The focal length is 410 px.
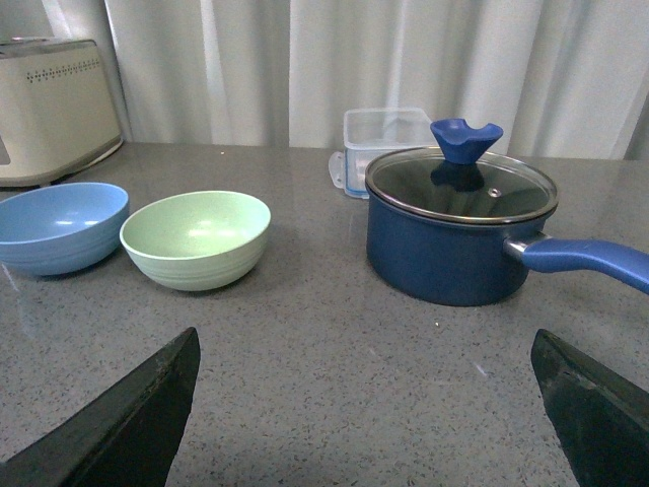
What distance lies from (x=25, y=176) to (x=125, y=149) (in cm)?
21.2

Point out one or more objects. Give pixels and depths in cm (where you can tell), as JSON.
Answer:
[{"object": "blue bowl", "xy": [57, 227]}, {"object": "green bowl", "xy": [196, 239], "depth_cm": 42.2}, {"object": "dark navy pot", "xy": [458, 227], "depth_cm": 30.2}]

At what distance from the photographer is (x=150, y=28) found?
26.00 inches

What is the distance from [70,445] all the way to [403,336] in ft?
0.91

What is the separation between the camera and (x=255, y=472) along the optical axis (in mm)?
225

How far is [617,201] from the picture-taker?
1.800 feet

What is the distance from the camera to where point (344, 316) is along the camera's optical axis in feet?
1.11

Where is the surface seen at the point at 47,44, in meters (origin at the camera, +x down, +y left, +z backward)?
(-0.292, 0.397, -0.571)

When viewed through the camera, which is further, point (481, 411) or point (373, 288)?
point (373, 288)

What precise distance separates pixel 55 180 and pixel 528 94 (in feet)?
2.51

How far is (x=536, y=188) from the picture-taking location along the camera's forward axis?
34.7 cm

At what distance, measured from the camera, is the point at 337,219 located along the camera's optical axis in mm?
494

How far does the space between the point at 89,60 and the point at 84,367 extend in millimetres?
565

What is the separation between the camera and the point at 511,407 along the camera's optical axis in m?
0.26

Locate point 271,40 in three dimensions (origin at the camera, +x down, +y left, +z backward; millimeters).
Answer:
(-349, 90, -673)

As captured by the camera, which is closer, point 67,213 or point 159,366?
point 159,366

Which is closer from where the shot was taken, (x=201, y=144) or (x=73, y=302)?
(x=73, y=302)

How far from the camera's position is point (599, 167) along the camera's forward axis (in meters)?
0.66
